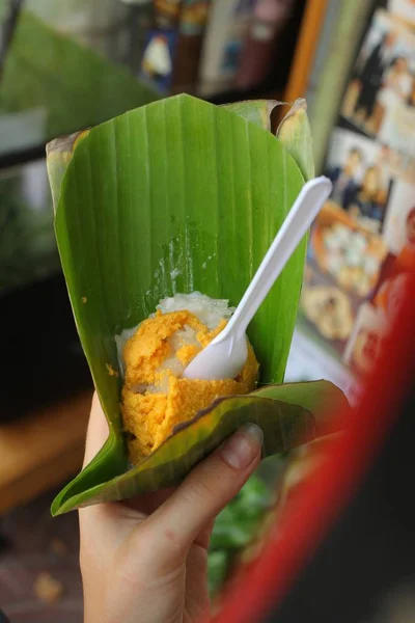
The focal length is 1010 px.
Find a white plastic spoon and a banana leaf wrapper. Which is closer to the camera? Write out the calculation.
White plastic spoon: at (257, 290), depth ≈ 45.9 cm
Banana leaf wrapper: at (171, 244), depth ≈ 54.8 cm
Compare the depths: 45.9 < 54.8
Answer: white plastic spoon
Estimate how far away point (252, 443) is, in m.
0.486
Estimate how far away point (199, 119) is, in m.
0.529
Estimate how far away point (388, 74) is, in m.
0.786
